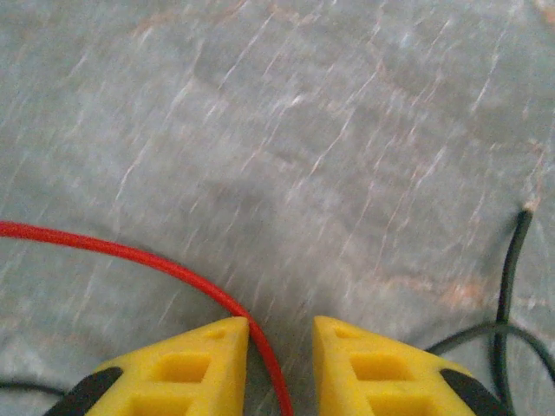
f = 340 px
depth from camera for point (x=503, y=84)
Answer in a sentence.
The camera is 0.112 m from point (x=503, y=84).
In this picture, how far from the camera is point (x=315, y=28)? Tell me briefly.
Around 0.101 m.
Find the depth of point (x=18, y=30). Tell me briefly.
Estimated at 0.087 m.
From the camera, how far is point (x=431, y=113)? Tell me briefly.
0.107 m or so.
